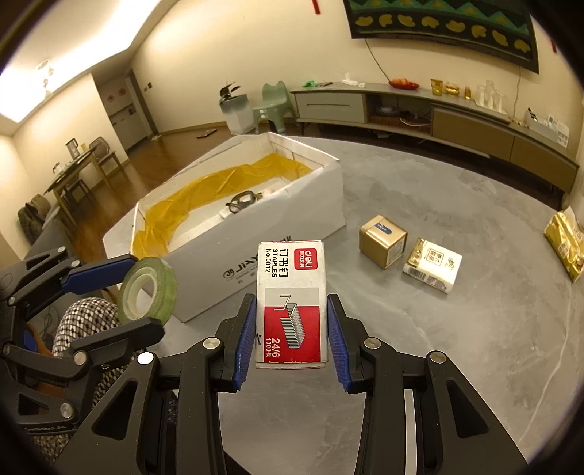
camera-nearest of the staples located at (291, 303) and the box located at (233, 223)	The staples
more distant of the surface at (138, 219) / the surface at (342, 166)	The surface at (342, 166)
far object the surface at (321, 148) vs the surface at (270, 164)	The surface at (321, 148)
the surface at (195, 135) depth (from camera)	120.5 in
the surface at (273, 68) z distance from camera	70.2 in
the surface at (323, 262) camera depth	4.9 in
